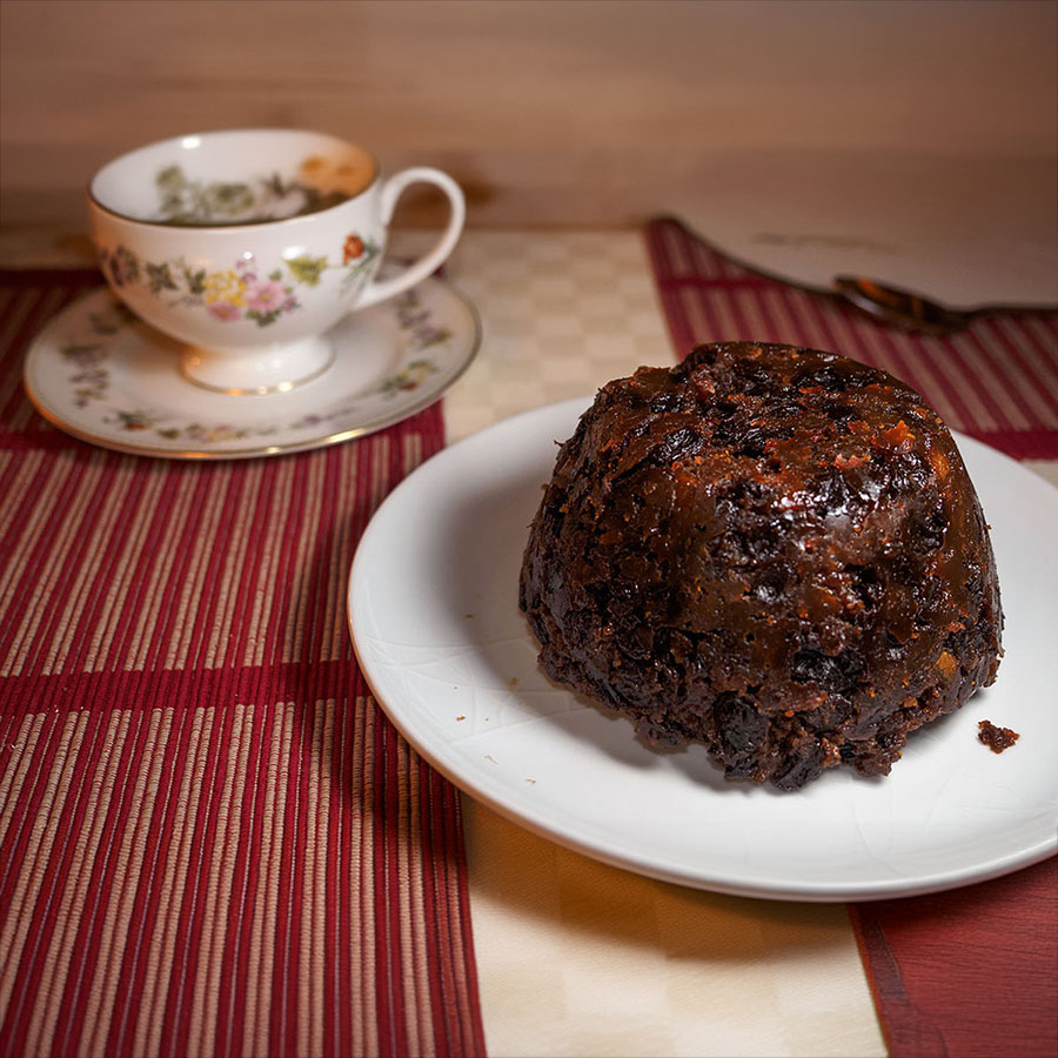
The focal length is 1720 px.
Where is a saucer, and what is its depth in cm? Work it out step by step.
Position in the image: (205, 423)
Endpoints: (32, 395), (473, 356)
Apparent size = sqrt((473 - 32)**2 + (395 - 356)**2) = 443 px
Real size ~ 13.9 cm
Distance from the camera = focal length * real size / apparent size = 1720 * 13.9 / 443 = 54.0 cm
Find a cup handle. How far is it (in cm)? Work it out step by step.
Position in the image: (441, 245)
Endpoints: (384, 300), (440, 171)
Apparent size = sqrt((440 - 384)**2 + (300 - 171)**2) = 141 px
Real size ~ 4.5 cm
Distance from the camera = focal length * real size / apparent size = 1720 * 4.5 / 141 = 54.9 cm
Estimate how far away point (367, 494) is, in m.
0.499
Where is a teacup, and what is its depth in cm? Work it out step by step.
Position in the image: (254, 246)
Endpoints: (99, 249), (455, 242)
Apparent size = sqrt((455 - 99)**2 + (249 - 242)**2) = 356 px
Real size ~ 11.0 cm
Distance from the camera = focal length * real size / apparent size = 1720 * 11.0 / 356 = 53.1 cm
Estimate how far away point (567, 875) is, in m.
0.395
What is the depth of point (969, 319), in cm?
58.9
